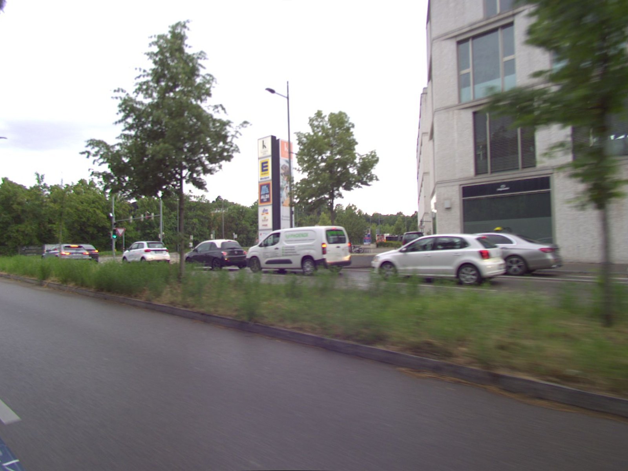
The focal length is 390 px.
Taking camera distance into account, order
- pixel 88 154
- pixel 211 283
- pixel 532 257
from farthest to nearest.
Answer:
pixel 532 257 > pixel 88 154 > pixel 211 283

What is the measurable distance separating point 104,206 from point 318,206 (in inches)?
2424

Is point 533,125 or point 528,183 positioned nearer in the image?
point 533,125

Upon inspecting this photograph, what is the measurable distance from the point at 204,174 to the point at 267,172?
2132cm

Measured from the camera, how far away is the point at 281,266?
15.4 metres

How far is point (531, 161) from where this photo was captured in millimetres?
19590

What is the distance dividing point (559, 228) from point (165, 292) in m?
17.5

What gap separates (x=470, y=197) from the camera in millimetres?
21008

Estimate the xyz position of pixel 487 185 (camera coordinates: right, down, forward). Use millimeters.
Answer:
(8738, -2452, 20414)

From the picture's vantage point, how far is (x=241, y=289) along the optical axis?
26.9ft

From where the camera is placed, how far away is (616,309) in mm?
5243

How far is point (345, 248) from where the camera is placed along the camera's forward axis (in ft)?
49.0

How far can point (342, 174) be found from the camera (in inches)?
719

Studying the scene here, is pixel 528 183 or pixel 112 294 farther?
pixel 528 183

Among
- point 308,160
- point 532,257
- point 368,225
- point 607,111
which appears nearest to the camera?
point 607,111

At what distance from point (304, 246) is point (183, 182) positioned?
18.2 feet

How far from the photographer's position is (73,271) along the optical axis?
12.3 meters

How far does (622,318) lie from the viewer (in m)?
5.07

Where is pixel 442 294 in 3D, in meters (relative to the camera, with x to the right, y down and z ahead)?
(2.22, 1.00, 6.99)

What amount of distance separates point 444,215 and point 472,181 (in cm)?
223

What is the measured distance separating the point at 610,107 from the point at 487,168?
17090 millimetres

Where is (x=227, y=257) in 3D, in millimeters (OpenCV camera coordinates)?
(-4019, 995, 17856)

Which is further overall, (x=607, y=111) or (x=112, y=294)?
(x=112, y=294)
